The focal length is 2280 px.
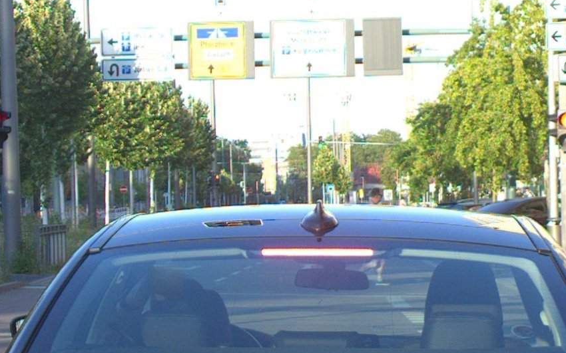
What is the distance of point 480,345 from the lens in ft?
17.2

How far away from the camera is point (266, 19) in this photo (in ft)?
254

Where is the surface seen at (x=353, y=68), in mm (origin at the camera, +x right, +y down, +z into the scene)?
(2301, -3528, 75061)

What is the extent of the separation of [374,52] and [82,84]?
1549 cm

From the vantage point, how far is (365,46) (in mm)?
75046

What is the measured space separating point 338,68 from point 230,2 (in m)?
4.98

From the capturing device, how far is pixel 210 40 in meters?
77.4

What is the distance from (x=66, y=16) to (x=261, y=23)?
13831 mm

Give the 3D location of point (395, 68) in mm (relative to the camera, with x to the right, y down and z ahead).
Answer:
(3702, -3529, 75018)

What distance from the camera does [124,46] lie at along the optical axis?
2956 inches

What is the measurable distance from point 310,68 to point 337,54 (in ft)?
3.35

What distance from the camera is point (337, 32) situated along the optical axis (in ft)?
246

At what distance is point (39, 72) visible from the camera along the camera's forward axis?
51875mm

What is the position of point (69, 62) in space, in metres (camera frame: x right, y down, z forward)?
(-5.81, -3.10, 62.24)

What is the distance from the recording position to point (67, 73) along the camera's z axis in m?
61.9

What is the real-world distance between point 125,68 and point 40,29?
73.0 feet

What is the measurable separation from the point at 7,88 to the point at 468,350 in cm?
4733

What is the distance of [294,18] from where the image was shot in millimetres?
74881
